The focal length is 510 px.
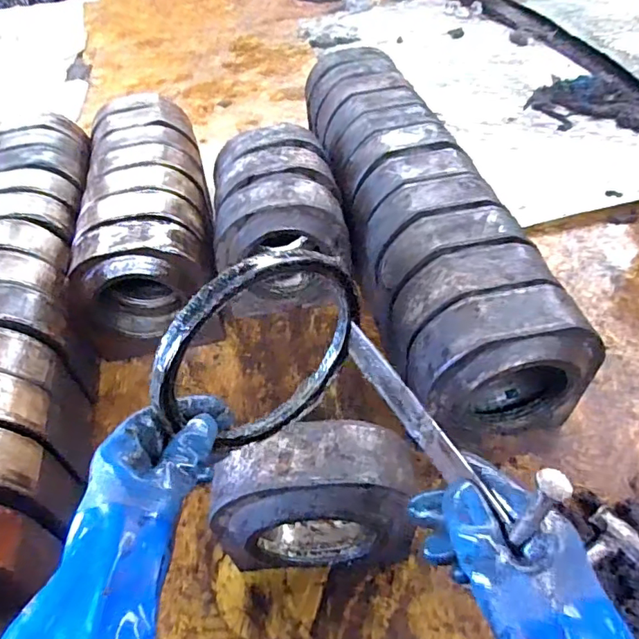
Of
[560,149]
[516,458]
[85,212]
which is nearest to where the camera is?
[516,458]

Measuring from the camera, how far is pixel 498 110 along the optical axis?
1775mm

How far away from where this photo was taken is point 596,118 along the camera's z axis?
5.390ft

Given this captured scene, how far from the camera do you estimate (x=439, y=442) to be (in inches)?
15.52

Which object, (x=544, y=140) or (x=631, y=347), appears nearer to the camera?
(x=631, y=347)

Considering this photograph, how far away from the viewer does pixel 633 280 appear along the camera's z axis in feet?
4.080

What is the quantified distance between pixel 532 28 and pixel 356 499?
2163 mm

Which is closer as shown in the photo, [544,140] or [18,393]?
[18,393]

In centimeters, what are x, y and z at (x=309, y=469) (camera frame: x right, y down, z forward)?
(-1.3, 18.9, 63.3)

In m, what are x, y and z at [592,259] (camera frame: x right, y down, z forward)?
(0.664, -0.143, 1.284)

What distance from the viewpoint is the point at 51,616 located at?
31.1cm

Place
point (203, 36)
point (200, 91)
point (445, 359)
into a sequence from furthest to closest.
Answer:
point (203, 36) → point (200, 91) → point (445, 359)

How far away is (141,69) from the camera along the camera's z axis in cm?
217.7

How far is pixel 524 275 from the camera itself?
0.838m

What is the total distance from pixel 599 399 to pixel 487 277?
40.2 centimetres

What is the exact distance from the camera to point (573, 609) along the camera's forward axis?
0.301 m

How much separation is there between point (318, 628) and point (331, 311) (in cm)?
66.7

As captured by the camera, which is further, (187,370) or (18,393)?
(187,370)

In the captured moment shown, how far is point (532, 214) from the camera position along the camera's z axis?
1360 mm

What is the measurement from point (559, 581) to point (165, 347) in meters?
0.295

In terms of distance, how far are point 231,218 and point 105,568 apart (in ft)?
2.585

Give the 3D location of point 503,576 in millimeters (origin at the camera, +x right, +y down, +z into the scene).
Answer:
(113, 159, 314)

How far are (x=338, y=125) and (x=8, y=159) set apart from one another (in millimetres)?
797
